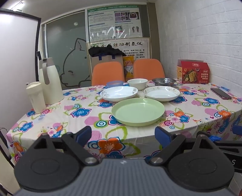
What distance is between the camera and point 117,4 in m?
1.255

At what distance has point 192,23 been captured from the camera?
2.201 feet

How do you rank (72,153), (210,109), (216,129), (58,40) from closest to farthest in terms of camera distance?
(72,153), (216,129), (210,109), (58,40)

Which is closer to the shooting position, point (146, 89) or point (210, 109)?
point (210, 109)

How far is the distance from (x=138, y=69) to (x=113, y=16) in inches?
38.60

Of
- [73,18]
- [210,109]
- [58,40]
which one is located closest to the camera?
[210,109]

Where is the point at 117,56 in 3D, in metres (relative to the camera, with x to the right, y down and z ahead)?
(-0.102, -0.591, 1.425)

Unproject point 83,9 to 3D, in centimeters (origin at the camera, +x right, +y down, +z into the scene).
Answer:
(-64.5, -142.8, 124.6)

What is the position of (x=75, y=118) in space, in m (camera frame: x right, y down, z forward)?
(-0.183, 0.068, 0.380)

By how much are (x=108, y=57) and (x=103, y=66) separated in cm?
29.3

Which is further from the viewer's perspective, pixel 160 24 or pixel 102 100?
pixel 160 24

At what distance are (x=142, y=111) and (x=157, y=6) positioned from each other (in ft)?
5.669

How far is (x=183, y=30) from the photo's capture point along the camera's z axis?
32.93 inches

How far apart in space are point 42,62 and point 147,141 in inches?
24.02

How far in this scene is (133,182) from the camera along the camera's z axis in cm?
4.3

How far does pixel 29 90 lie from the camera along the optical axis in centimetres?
37.4

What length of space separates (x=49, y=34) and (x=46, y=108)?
1.726 metres

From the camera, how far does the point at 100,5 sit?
123.7 cm

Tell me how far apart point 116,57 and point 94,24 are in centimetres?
66.9

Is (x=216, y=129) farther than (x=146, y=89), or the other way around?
(x=146, y=89)

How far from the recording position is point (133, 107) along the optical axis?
0.434m

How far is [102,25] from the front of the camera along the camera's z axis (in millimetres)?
1385

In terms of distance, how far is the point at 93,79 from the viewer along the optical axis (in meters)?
1.204
